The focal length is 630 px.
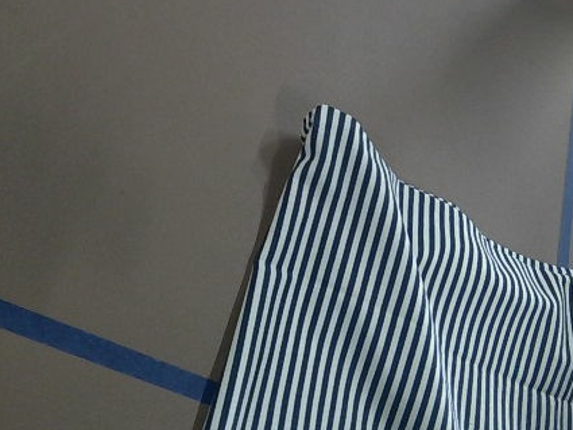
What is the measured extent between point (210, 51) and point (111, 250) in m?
0.115

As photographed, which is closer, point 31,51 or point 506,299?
point 31,51

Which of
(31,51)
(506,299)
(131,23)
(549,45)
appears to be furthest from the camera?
(549,45)

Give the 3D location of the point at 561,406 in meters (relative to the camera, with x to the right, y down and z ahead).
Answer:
(0.156, 0.109, 0.360)

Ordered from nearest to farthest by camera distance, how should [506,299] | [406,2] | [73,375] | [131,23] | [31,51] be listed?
[73,375] → [31,51] → [131,23] → [506,299] → [406,2]

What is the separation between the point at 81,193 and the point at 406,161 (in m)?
0.182

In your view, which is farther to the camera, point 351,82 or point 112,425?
point 351,82

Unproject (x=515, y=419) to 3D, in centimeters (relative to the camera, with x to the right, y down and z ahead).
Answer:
(12.4, 11.1, 34.4)

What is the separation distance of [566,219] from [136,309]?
0.284m

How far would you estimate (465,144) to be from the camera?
0.383 m

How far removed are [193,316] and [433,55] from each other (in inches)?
8.86

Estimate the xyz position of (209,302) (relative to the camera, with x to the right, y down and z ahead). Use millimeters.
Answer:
(-35, 39, 286)

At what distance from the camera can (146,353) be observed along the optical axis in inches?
10.56

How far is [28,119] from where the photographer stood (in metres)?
0.270

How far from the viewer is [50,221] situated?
0.264m

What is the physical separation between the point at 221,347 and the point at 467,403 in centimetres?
13.9

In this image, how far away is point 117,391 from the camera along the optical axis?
260mm

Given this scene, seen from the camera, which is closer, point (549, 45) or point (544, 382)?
point (544, 382)

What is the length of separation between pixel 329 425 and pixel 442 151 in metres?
0.173

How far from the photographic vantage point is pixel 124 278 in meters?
0.272

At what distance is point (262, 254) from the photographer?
0.996ft

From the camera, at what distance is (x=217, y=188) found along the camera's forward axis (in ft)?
0.991

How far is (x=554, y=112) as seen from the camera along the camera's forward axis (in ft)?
1.405
